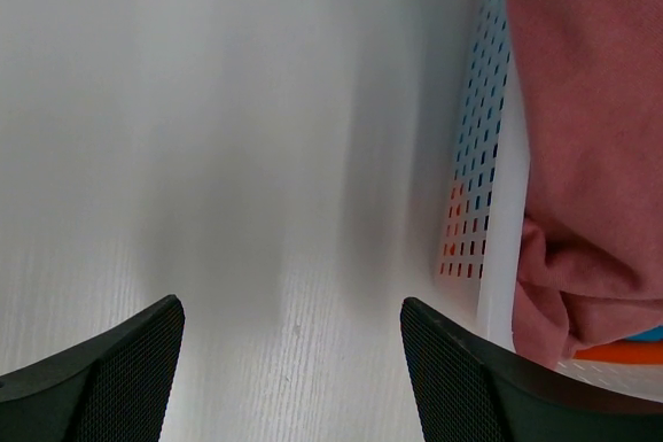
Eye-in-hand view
> Estimate the left/right move needed to align the gripper with the red cloth located at x=587, y=35. Use cm.
9.0 cm right.
> how far ahead along the gripper direction is the red cloth located at x=587, y=35
Use cm.
Something like 5.4 cm.
